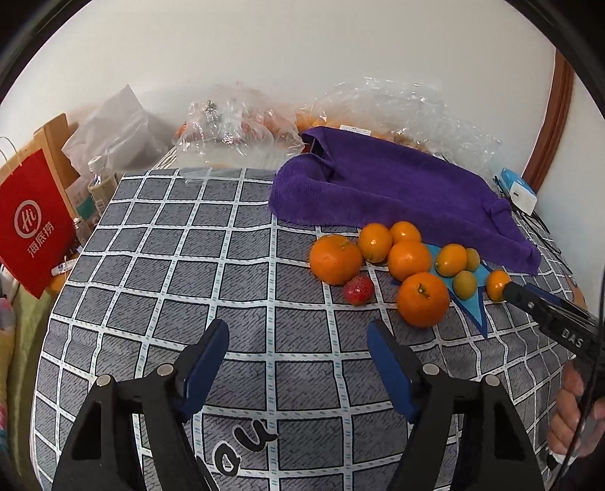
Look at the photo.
Estimate the width of the red fruit at (360, 289): is it below 4.3 cm?
A: No
B: Yes
B
If the gripper picked up the purple towel at (356, 179), would it bring it closer to the camera or farther from the camera to place it at the red fruit at (360, 289)?
A: closer
B: farther
A
Using the red fruit at (360, 289) as the origin, is the purple towel at (356, 179) up or down along the image's vertical axis?
A: down
B: up
B
